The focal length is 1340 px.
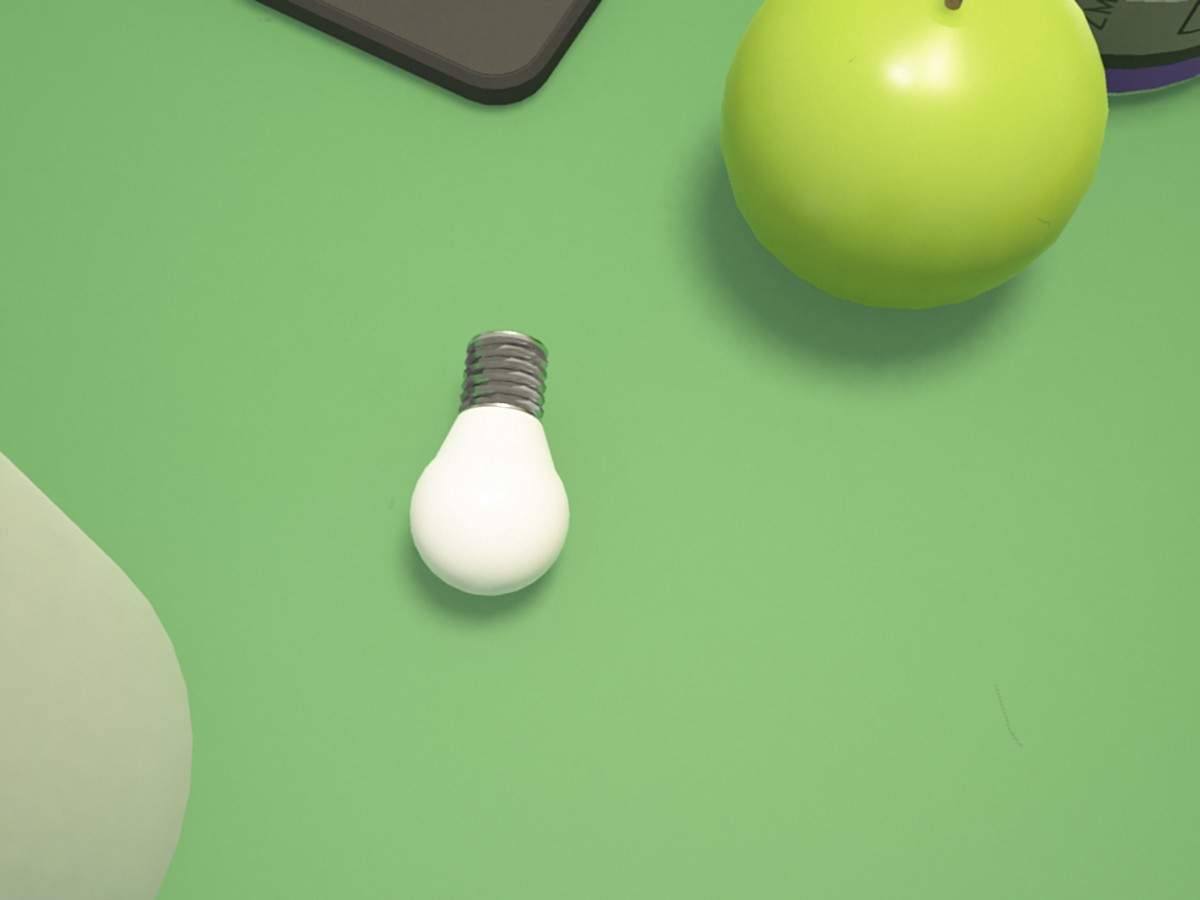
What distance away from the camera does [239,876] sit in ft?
0.662

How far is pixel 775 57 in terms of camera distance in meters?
0.204

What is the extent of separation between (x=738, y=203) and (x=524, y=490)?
63mm

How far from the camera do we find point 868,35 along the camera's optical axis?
7.71 inches

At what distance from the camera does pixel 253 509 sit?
22.4 cm

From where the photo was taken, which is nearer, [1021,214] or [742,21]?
[1021,214]

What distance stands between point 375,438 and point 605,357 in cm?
4.2

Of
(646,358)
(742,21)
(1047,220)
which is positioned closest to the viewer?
(1047,220)

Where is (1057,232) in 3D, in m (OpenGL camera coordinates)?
(0.073, 0.035, -0.213)

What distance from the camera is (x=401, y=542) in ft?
0.730

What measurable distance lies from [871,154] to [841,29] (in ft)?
0.064

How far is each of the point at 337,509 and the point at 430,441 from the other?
0.019 metres

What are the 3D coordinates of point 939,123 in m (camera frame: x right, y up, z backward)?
(0.049, 0.047, -0.193)

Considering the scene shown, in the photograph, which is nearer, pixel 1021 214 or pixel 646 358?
pixel 1021 214

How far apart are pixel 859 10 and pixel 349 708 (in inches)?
5.19

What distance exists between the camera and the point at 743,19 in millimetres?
266

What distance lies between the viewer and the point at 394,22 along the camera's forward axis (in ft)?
0.832

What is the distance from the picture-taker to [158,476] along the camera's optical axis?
0.226 meters

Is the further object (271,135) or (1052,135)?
(271,135)

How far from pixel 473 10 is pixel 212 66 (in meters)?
0.052

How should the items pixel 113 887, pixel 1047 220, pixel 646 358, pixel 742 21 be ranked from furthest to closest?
pixel 742 21 > pixel 646 358 > pixel 1047 220 > pixel 113 887

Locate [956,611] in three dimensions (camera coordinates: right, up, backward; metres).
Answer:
(0.058, -0.026, -0.220)

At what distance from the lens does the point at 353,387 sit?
0.766ft
